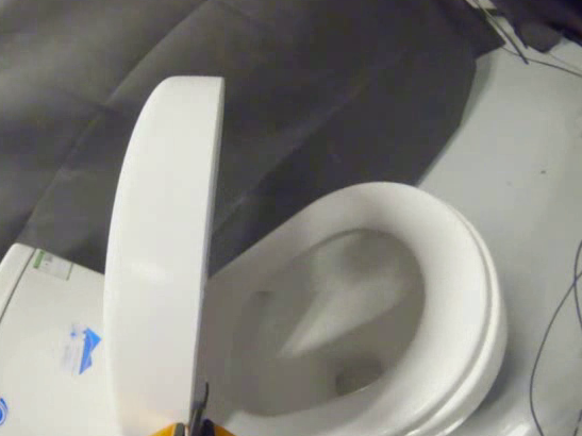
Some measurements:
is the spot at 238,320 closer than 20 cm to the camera No
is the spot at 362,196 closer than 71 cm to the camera Yes
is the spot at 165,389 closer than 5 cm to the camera No
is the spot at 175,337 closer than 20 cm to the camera Yes
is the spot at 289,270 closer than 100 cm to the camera Yes
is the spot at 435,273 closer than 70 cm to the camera Yes
